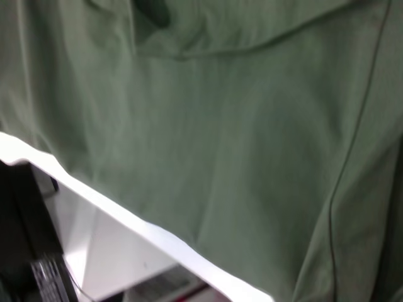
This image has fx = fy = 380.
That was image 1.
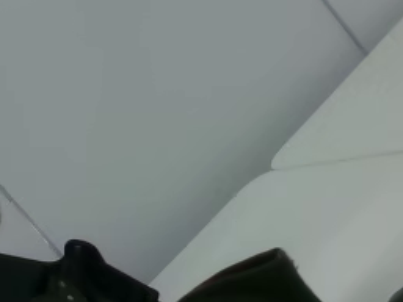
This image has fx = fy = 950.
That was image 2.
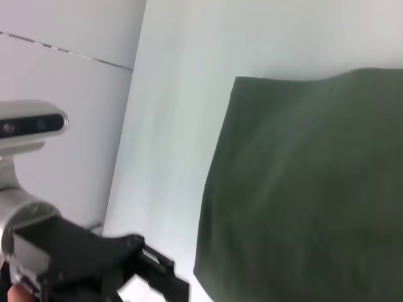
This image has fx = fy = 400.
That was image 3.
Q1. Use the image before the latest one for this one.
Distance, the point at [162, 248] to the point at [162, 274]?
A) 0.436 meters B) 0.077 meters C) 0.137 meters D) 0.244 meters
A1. B

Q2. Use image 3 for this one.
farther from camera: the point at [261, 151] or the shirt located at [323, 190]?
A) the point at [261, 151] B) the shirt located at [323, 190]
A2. A

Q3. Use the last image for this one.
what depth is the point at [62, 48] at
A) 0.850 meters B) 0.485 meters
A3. A

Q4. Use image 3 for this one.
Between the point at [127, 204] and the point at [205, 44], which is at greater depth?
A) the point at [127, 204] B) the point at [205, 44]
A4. A

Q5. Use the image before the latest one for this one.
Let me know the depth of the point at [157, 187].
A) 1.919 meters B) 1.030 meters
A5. B

